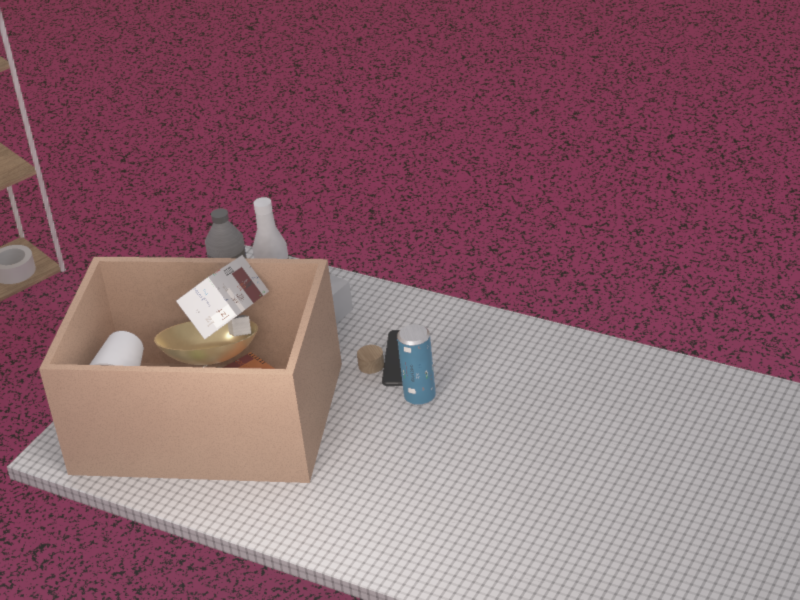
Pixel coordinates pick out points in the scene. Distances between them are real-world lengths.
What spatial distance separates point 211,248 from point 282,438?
0.506m

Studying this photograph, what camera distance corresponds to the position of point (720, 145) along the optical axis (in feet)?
15.665

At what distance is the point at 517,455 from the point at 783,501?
41.8 centimetres

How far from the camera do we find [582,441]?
2760 mm

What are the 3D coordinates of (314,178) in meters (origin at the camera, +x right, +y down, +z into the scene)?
(-0.238, -0.338, 4.822)

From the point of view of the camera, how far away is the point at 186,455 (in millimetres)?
2740

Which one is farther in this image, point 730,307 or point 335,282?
point 730,307

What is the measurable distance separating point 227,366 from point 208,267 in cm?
17.1

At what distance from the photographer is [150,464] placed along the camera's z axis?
2.763 metres

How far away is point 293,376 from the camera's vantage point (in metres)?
2.614

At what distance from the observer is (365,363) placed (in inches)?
115.51

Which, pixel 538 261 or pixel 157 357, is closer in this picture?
pixel 157 357

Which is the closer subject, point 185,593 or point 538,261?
point 185,593

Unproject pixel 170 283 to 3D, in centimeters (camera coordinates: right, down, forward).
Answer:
(-38.4, -2.8, 290.6)

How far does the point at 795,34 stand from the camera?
5240 millimetres

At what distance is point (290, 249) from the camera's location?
4.551 m

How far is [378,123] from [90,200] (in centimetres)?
85.7
